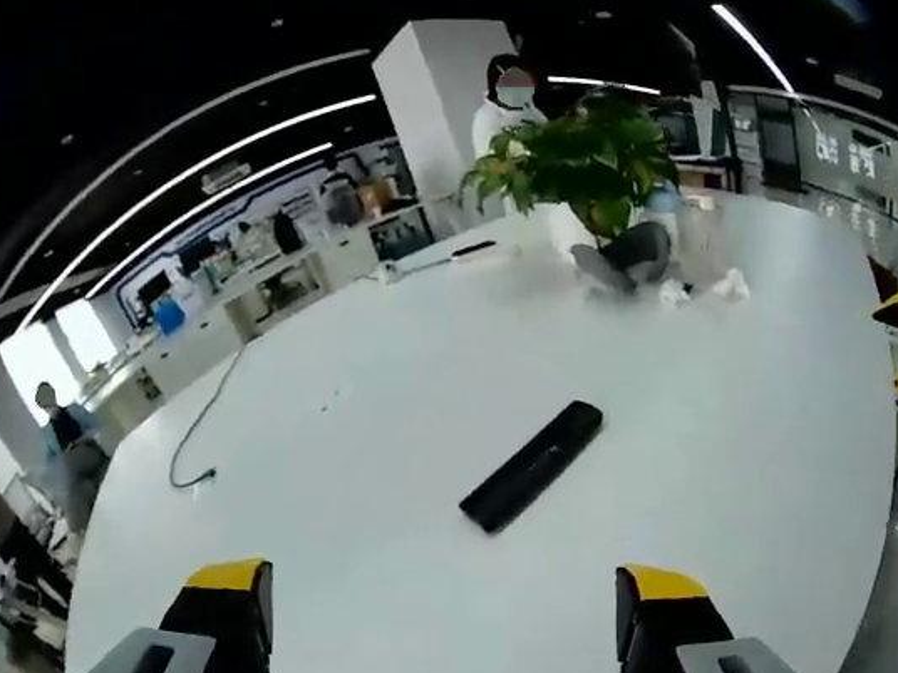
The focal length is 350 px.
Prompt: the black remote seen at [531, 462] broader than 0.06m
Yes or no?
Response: No

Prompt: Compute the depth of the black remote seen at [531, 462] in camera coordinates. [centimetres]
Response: I'd say 28.3cm.

